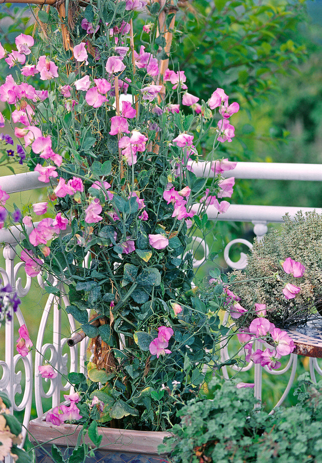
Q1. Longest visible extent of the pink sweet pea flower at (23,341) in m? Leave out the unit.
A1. 0.06

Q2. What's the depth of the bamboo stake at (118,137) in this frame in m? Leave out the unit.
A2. 1.31

